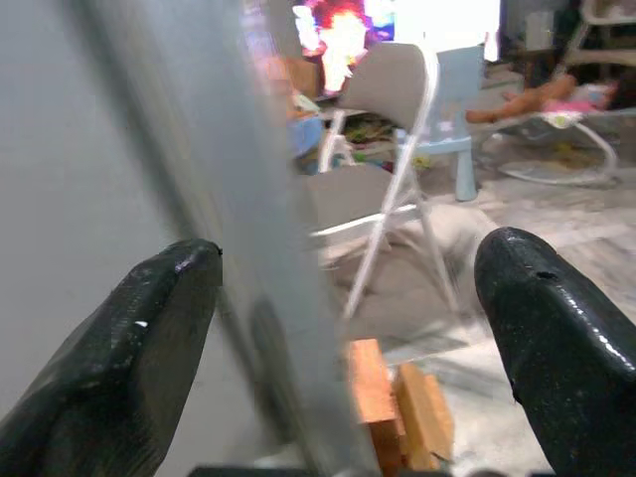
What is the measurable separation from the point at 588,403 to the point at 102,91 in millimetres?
134

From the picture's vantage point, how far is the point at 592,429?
0.062 m

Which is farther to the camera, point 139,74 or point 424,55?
point 424,55

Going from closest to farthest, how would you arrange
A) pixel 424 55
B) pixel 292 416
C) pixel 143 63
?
pixel 143 63
pixel 292 416
pixel 424 55

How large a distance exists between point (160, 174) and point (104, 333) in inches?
2.92

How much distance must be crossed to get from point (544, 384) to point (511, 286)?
0.063 ft

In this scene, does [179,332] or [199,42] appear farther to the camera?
[199,42]

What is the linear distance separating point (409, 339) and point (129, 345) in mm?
1092

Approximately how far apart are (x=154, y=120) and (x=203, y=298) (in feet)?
0.203

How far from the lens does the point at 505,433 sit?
2.800 ft

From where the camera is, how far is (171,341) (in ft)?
0.239

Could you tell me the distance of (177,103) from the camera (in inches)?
4.70

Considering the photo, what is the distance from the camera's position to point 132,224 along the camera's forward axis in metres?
0.128

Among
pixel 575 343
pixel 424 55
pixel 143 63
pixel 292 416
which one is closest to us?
pixel 575 343

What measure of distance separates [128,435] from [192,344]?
0.076 ft

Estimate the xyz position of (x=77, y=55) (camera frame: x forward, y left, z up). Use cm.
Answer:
(10.9, 6.7, 5.1)

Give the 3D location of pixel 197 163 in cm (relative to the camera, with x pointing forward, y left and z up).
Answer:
(12.8, 4.0, 2.5)

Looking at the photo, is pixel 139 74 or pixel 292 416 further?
pixel 292 416

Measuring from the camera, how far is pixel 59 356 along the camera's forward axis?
61 mm

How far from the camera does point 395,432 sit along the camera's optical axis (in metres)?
0.764

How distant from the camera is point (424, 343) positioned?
1069 millimetres

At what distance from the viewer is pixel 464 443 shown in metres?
0.854

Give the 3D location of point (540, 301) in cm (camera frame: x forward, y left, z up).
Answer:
(7.3, -4.0, -1.1)
